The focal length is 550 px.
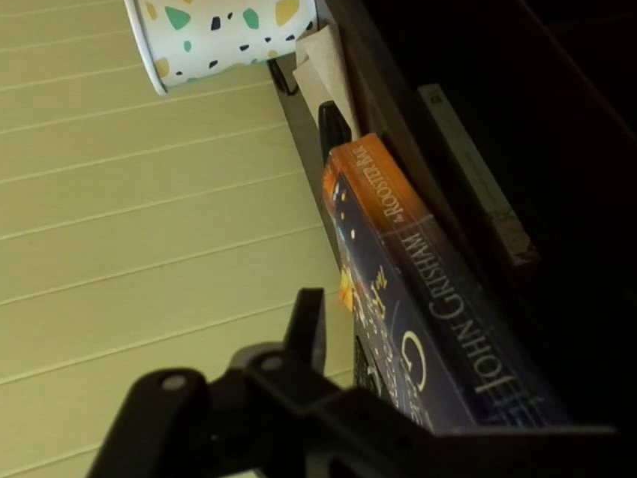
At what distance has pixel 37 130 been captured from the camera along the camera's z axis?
675 millimetres

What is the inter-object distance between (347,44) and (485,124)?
15.6cm

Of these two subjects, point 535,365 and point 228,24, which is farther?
point 228,24

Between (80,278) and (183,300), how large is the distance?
10.5 cm

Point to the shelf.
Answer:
[299,125]

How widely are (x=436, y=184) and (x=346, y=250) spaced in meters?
0.054

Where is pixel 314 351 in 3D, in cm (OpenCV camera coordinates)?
(-0.1, 2.6, 12.9)

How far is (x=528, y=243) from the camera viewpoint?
37.7 cm

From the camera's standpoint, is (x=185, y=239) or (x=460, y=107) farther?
(x=185, y=239)

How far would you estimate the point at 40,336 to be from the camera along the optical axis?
524mm

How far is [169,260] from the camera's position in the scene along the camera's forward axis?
569 millimetres

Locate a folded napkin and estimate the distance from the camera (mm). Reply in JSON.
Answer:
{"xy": [325, 73], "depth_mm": 319}

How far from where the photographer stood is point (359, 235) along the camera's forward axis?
0.236 meters

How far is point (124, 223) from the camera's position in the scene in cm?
59.8

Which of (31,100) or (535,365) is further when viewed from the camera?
(31,100)

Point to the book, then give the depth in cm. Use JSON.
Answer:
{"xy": [428, 287], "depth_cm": 19.0}

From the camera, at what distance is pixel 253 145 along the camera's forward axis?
2.169 ft

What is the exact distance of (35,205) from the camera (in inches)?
24.13

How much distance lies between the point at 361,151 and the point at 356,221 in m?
0.045

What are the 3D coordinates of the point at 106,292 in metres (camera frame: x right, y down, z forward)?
(-0.201, 0.051, 0.550)
